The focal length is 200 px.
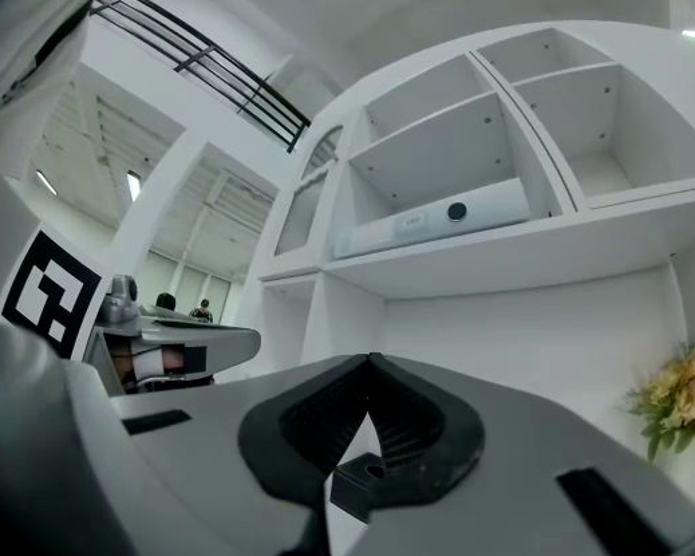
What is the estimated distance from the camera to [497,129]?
29.4cm

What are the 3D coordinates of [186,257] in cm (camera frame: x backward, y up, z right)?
(-514.0, 46.2, -466.8)

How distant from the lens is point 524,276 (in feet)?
0.89

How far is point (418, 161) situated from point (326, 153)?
0.32m

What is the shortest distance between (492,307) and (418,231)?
265 mm

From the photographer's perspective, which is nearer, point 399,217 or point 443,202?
point 443,202

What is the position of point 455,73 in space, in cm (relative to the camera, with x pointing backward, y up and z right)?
(-37.5, 61.2, 31.5)

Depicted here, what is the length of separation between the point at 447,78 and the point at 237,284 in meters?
7.37

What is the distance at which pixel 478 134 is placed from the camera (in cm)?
32.3

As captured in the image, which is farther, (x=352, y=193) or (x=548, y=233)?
(x=352, y=193)

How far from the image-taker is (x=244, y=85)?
1607 millimetres

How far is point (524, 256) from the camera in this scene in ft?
0.69

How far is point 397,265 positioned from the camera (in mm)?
310

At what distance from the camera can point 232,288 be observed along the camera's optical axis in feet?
21.04

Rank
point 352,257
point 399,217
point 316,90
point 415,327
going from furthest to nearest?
point 316,90 > point 415,327 > point 352,257 > point 399,217

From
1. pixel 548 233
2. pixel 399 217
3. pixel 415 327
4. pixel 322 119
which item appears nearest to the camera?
pixel 548 233

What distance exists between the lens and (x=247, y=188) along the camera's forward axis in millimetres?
2188

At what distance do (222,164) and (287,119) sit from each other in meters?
1.12

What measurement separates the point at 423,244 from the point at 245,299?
1392 mm

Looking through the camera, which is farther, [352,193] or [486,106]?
[352,193]

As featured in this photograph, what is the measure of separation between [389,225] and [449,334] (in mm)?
288

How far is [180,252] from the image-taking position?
4.72 meters

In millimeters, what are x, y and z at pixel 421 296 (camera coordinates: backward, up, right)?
(-479, -49, 180)
